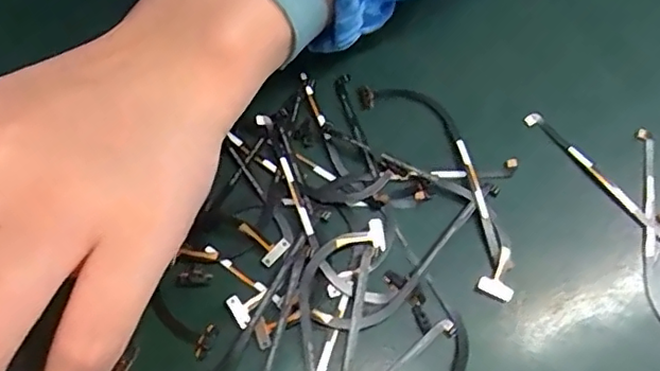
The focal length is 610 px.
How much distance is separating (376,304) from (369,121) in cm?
7.1

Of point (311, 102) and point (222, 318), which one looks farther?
point (311, 102)

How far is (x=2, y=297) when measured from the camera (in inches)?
5.16

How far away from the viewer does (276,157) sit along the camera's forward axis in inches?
8.75

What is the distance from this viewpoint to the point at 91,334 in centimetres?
13.6

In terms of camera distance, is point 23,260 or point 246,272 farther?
point 246,272

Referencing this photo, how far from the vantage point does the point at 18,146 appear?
13.8 centimetres

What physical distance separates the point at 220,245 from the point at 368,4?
100 millimetres

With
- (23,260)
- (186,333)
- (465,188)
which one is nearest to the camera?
(23,260)

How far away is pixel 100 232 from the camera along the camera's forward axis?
139 mm

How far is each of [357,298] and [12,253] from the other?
106mm

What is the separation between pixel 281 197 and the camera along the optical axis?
0.216m

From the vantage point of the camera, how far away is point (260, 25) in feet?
0.615

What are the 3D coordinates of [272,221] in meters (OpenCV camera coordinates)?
(-0.020, 0.012, 0.214)

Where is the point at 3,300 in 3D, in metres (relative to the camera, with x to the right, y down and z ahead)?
(-0.070, 0.025, 0.131)

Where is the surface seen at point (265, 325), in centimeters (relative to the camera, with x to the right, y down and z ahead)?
(-2.1, 4.5, 19.5)

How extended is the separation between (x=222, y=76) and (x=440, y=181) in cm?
8.9

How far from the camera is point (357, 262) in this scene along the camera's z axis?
0.676 feet

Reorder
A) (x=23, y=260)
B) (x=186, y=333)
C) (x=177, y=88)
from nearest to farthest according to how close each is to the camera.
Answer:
(x=23, y=260) → (x=177, y=88) → (x=186, y=333)

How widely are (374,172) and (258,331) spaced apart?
7.0 centimetres

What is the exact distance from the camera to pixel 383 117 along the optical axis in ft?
0.764

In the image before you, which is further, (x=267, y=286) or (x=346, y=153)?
(x=346, y=153)

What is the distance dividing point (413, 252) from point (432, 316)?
0.023 metres
